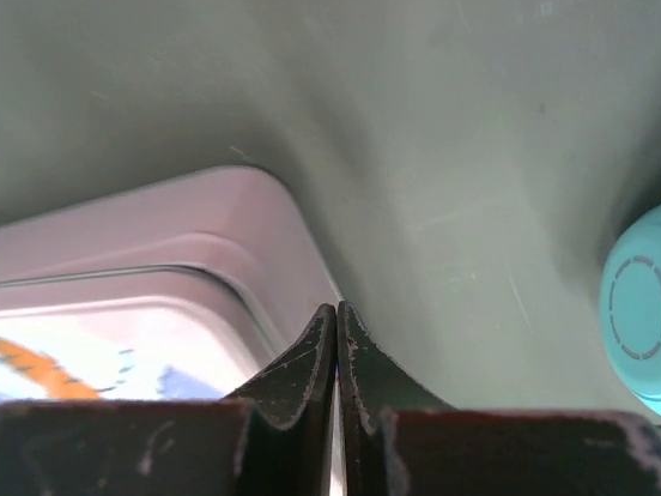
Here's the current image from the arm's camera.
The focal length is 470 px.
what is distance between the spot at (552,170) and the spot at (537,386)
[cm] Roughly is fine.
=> 13
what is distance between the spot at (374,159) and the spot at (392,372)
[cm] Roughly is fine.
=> 10
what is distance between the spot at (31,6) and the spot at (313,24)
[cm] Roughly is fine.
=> 9
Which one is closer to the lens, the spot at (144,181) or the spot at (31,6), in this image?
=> spot at (31,6)
